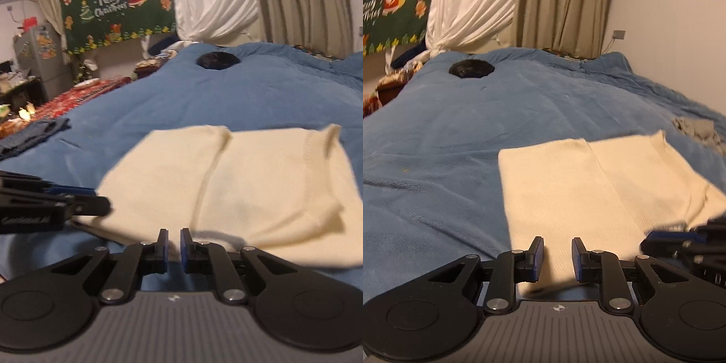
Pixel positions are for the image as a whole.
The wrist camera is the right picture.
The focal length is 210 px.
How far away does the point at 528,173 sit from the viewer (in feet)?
0.832

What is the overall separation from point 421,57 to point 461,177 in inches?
69.22

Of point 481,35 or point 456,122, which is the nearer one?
point 456,122

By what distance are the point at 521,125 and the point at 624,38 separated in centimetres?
164.6

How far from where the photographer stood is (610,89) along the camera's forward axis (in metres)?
0.585

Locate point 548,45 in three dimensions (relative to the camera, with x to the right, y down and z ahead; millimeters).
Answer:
(12, -1250, 1613)

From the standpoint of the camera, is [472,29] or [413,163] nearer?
[413,163]

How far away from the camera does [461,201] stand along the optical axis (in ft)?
0.727

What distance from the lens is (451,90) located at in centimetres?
63.5

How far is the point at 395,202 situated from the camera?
195mm

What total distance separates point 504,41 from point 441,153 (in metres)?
1.699

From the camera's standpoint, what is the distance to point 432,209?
20.1cm

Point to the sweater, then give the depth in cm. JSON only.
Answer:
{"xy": [573, 189], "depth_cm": 22.9}

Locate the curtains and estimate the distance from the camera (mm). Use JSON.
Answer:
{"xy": [559, 25], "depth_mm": 1491}

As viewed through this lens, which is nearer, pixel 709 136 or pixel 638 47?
pixel 709 136

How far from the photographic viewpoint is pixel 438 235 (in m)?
0.175

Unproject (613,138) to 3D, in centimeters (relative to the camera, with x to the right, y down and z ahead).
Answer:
(12.1, -7.8, 35.1)

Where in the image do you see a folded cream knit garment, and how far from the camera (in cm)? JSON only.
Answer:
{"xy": [587, 189], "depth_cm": 22.9}

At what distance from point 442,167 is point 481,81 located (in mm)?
686

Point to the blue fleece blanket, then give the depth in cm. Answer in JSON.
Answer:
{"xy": [448, 134], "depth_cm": 36.6}

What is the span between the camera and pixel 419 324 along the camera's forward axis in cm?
4.3
